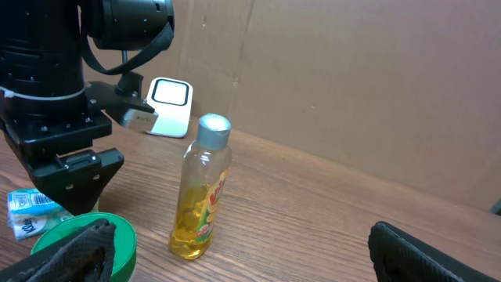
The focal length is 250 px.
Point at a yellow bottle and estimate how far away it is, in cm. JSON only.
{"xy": [207, 156], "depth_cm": 24.1}
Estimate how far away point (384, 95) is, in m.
0.548
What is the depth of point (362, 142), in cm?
59.7
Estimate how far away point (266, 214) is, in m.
0.391
